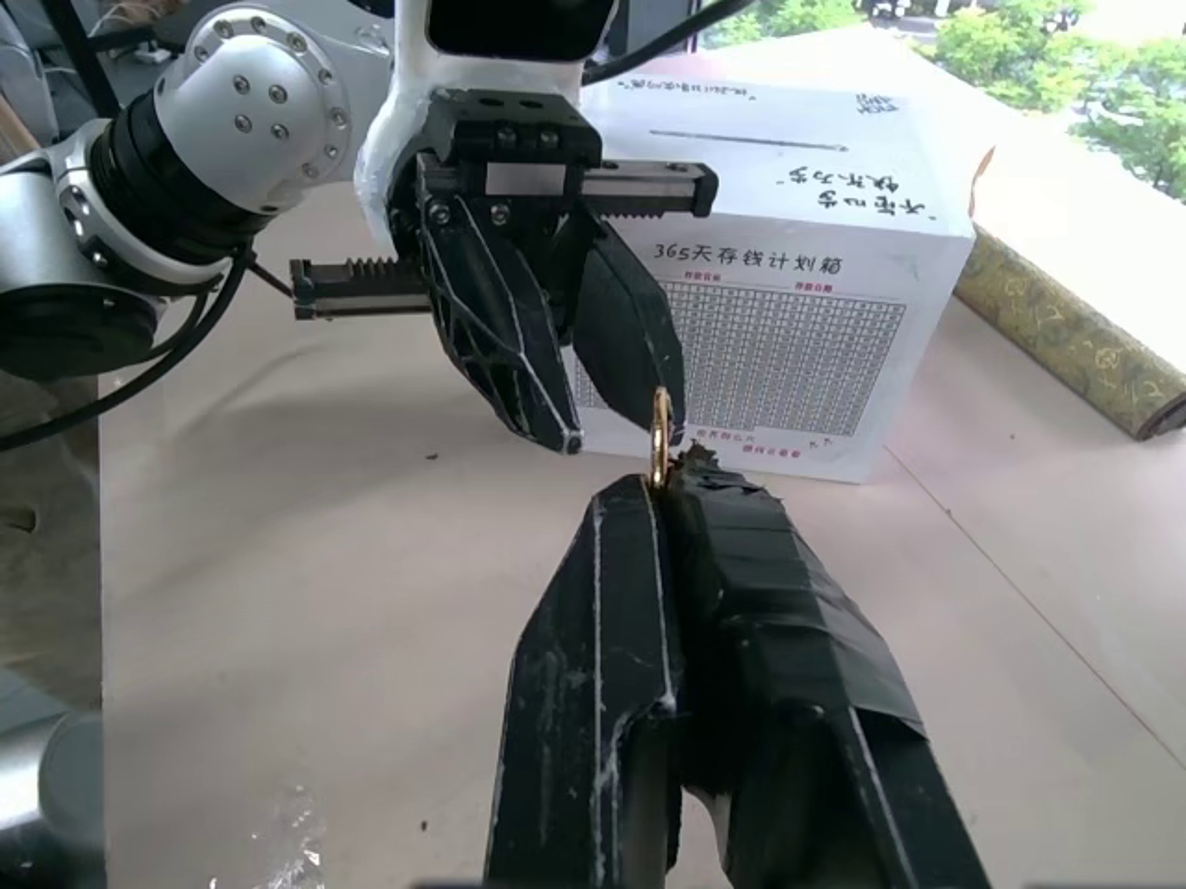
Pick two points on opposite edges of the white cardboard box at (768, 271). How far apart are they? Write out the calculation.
True size ≈ 20.5 cm
Edge pixels: (752, 469), (784, 90)
Size in pixels = √((784 − 752)² + (469 − 90)²) = 380 px
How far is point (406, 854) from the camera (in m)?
0.262
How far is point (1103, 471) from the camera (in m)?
0.408
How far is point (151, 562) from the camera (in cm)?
34.2
